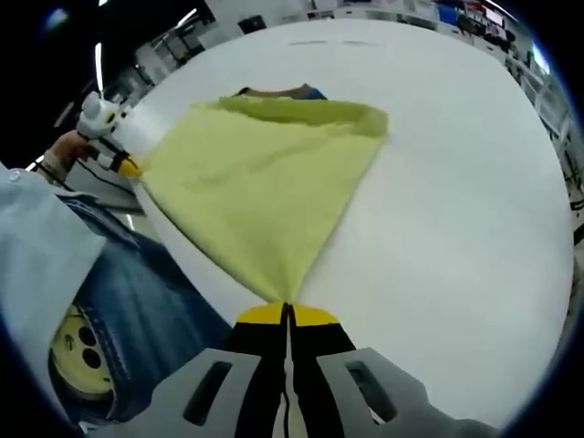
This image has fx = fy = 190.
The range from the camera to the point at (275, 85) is 258mm.
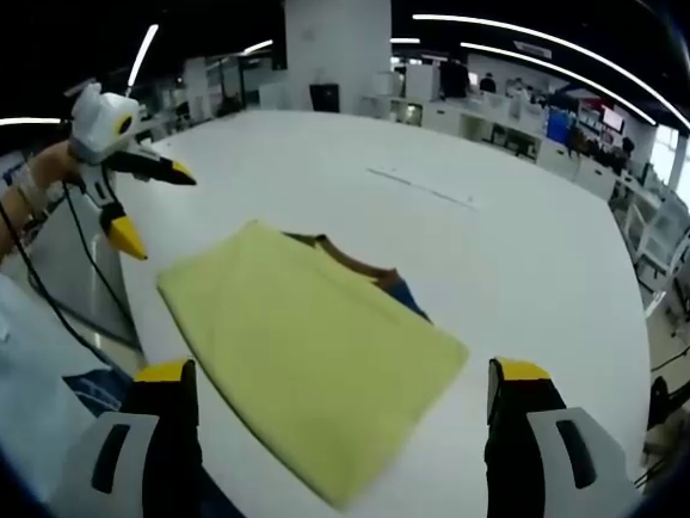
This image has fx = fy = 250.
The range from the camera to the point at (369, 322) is 258mm.
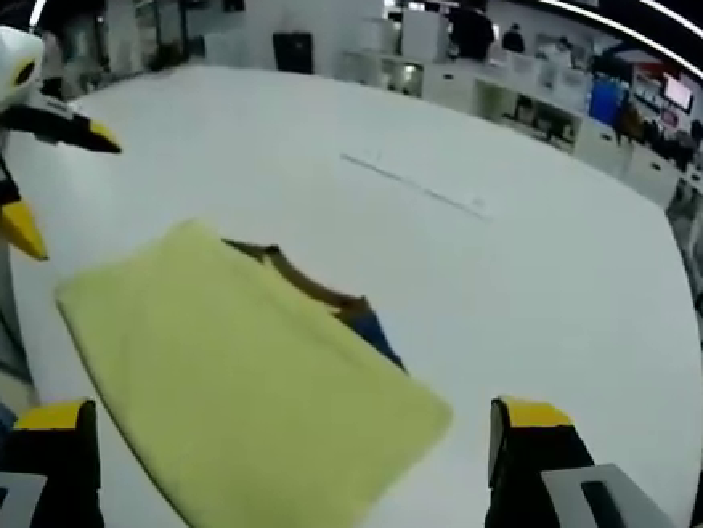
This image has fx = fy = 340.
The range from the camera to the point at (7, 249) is 317mm.
